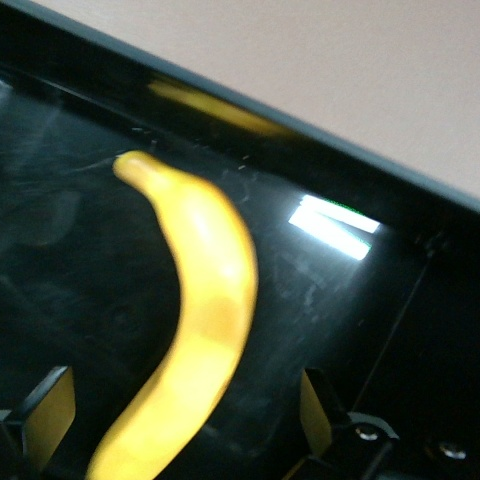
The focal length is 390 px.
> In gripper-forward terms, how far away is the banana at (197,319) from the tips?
2.2 centimetres
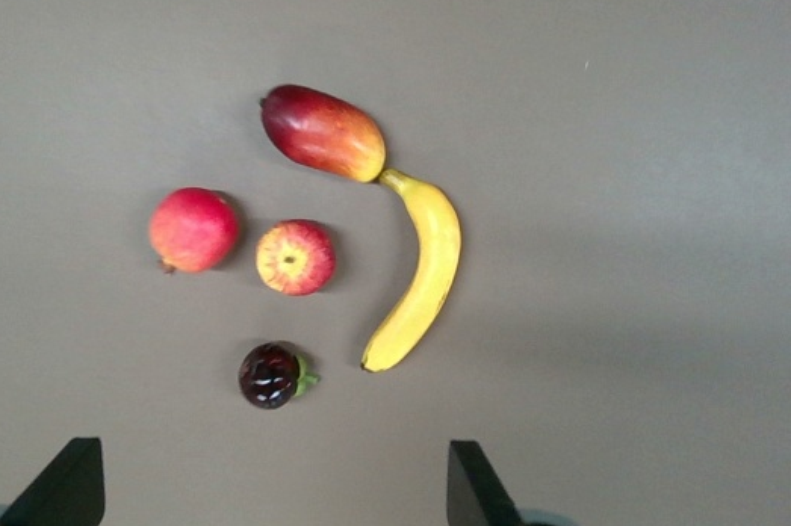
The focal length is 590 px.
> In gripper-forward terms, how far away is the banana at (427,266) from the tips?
36.7 centimetres
